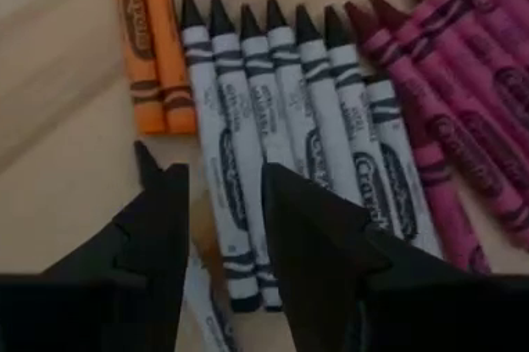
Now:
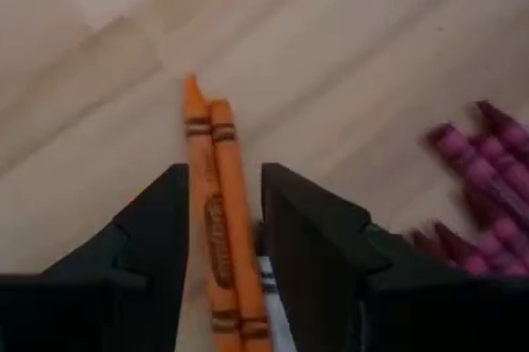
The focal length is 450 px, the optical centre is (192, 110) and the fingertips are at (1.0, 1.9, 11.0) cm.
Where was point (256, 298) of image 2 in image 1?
[180, 67]
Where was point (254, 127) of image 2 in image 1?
out of view
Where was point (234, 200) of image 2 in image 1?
out of view
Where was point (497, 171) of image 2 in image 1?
out of view
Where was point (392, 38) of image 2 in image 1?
out of view
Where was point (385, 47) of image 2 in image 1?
out of view
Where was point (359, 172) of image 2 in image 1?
out of view
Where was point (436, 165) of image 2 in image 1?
out of view
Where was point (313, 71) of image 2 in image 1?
out of view
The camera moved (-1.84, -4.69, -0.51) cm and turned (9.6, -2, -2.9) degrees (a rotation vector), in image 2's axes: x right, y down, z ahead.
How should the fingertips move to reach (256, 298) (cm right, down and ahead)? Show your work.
In image 1: (180, 67)
Lens distortion: small
With the camera's turn undone = (180, 67) rotated by (-9.6, 2, 2.9) degrees = (196, 142)
Disparity in y = 142 − 298 = -156 px
Pixels from centre = 142 − 110 = 32 px
Depth = (focal length × move down − pixels from centre × move ahead) ÷ disparity = (450 × (-4.69) − 32 × (-0.51)) ÷ (-156) = (-2110.5 − (-16.32)) ÷ (-156) = -2094.18 ÷ (-156) = 13.4 cm
Right of the camera = (x − centre x) × depth ÷ focal length = (256 − 192) × 13.4 ÷ 450 = 1.9 cm
Down from the camera = (y − centre y) × depth ÷ focal length = (298 − 110) × 13.4 ÷ 450 = 5.6 cm
Offset = (right, down, depth) − fingertips = (1.9, 5.6, 13.4) − (1.0, 1.9, 11.0) = (0.9, 3.7, 2.4) cm
Between the fingers? no
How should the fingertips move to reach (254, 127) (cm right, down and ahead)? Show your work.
In image 1: out of view, so can't triangulate
Estimated depth ≈ 15.8 cm
Right of the camera = (x − centre x) × depth ÷ focal length = (254 − 192) × 15.8 ÷ 450 = 2.2 cm
Down from the camera = (y − centre y) × depth ÷ focal length = (127 − 110) × 15.8 ÷ 450 = 0.6 cm
Offset = (right, down, depth) − fingertips = (2.2, 0.6, 15.8) − (1.0, 1.9, 11.0) = (1.2, -1.3, 4.8) cm
Between the fingers? no
